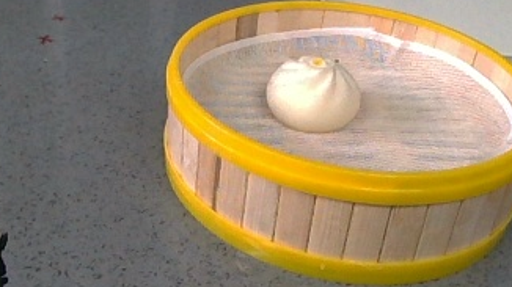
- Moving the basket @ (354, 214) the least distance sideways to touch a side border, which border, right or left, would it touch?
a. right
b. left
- a
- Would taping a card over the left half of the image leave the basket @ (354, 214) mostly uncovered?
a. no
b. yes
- b
